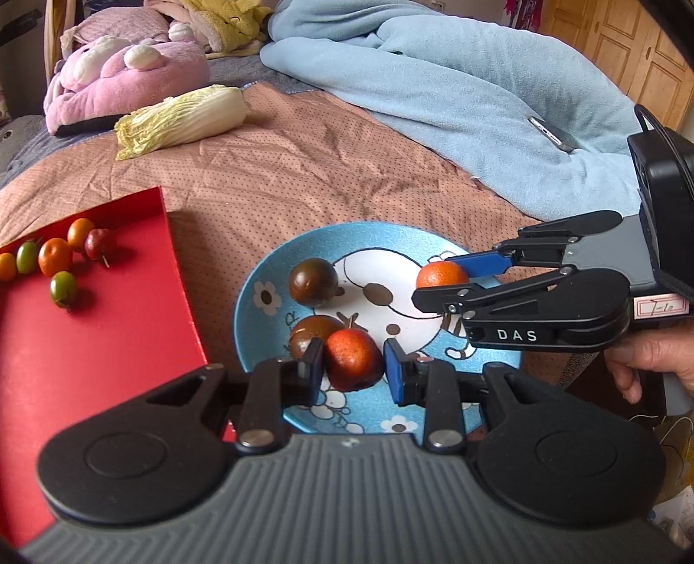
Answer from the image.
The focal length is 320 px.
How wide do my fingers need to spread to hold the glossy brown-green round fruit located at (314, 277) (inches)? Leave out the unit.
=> 1.4
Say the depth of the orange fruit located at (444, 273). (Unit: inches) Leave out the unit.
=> 8.8
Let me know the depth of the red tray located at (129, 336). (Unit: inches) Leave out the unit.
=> 7.7
